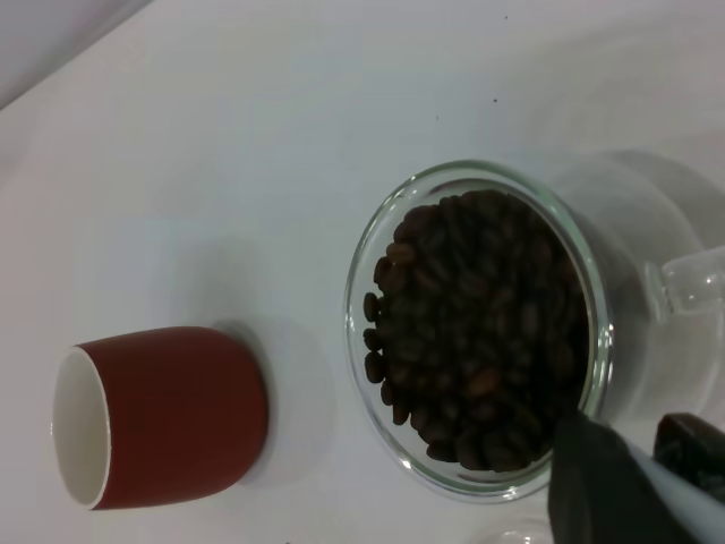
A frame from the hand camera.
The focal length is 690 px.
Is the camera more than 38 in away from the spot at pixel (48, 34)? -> No.
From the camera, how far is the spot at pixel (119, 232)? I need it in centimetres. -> 49.8 cm.
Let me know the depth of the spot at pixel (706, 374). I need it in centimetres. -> 21.2 cm.
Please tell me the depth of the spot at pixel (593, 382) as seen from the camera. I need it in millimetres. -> 159 mm.
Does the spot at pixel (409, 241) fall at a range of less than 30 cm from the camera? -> Yes.
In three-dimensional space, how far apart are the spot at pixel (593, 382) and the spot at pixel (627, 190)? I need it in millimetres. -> 94 mm.
